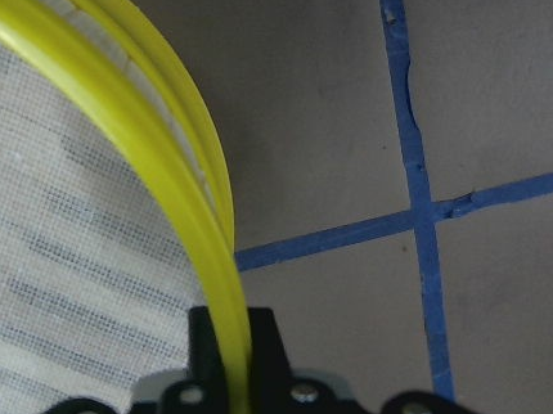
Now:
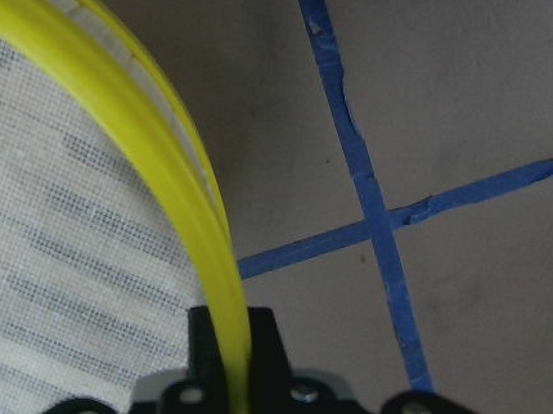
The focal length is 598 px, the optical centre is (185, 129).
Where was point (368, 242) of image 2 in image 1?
[411, 232]
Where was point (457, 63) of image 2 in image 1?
[512, 66]
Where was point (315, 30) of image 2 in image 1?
[389, 18]
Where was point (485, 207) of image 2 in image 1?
[521, 207]
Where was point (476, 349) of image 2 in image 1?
[496, 347]
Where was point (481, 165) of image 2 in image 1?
[522, 166]
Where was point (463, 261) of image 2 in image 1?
[495, 259]
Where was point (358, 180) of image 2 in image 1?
[410, 169]
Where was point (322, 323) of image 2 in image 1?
[358, 311]
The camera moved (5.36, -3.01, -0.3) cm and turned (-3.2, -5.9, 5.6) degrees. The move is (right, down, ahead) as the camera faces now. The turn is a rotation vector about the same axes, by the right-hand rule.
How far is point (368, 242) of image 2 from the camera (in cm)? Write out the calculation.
Same point in image 1: (411, 232)
Lens distortion: small
With the camera's turn undone = (411, 232) rotated by (3.2, 5.9, -5.6) degrees = (490, 175)
Parallax in x = 490 − 368 = 122 px
Pixels from centre = 490 − 185 = 305 px
Depth = (focal length × move right − pixels from centre × move ahead) / parallax = (598 × 5.36 − 305 × (-0.3)) / 122 = (3205.28 − (-91.5)) / 122 = 3296.78 / 122 = 27.0 cm
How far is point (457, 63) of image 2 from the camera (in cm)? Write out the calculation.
Same point in image 1: (512, 66)
Lens distortion: small
With the camera's turn undone = (512, 66) rotated by (3.2, 5.9, -5.6) degrees = (590, -11)
Parallax in x = 590 − 457 = 133 px
Pixels from centre = 590 − 185 = 405 px
Depth = (focal length × move right − pixels from centre × move ahead) / parallax = (598 × 5.36 − 405 × (-0.3)) / 133 = (3205.28 − (-121.5)) / 133 = 3326.78 / 133 = 25.0 cm
